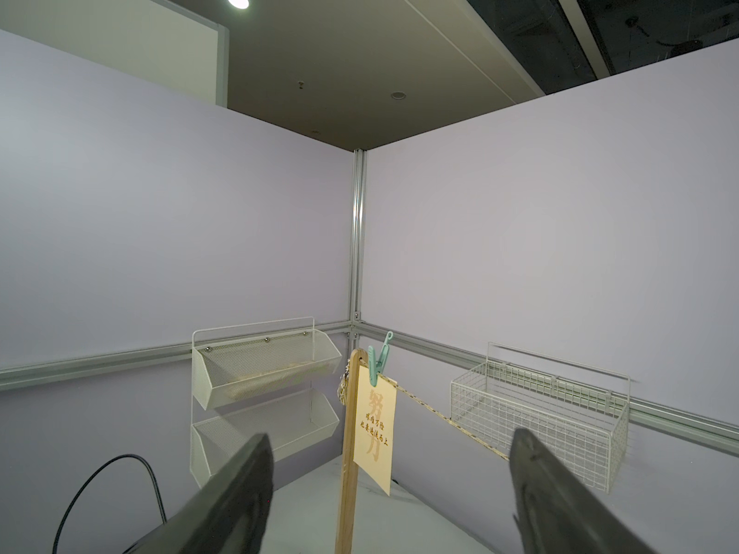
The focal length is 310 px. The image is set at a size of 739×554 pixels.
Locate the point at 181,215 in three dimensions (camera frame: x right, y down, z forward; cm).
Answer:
(-41.8, -12.9, 72.1)

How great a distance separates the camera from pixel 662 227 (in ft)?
1.605

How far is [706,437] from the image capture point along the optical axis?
45.1 cm

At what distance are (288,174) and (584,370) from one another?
0.831m

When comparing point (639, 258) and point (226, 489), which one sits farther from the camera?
point (639, 258)

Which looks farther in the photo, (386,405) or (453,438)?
(453,438)

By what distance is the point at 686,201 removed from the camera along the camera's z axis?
46.8 centimetres

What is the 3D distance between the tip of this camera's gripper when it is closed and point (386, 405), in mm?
369

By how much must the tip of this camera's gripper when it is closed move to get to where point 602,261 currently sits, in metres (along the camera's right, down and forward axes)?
(0.427, -0.076, 0.457)

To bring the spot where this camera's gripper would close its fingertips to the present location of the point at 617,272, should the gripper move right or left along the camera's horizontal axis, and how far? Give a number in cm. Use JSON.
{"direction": "right", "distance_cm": 44.2}

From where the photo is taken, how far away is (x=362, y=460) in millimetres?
491

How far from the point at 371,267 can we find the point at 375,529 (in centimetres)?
65.1

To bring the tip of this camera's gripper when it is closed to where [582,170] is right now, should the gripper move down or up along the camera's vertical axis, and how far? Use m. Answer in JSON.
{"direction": "up", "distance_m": 0.241}

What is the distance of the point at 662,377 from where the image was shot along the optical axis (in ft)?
1.620

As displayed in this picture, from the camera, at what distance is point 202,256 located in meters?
0.754

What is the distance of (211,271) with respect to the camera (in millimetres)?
769

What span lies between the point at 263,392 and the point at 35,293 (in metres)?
0.436

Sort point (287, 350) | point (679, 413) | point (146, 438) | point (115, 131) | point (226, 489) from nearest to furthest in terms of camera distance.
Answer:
point (226, 489)
point (679, 413)
point (115, 131)
point (146, 438)
point (287, 350)

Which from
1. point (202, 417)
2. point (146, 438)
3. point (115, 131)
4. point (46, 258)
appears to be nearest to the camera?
point (46, 258)

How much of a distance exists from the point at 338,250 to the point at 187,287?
1.422 feet

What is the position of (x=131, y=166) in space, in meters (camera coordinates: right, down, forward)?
(-0.479, -0.209, 0.656)

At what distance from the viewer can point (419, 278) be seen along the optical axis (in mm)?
875

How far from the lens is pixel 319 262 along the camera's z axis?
0.972m

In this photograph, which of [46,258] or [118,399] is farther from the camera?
[118,399]

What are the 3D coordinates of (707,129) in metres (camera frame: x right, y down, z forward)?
(0.527, -0.213, 0.448)

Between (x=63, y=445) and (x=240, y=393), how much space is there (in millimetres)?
309

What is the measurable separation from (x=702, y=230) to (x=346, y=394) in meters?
0.624
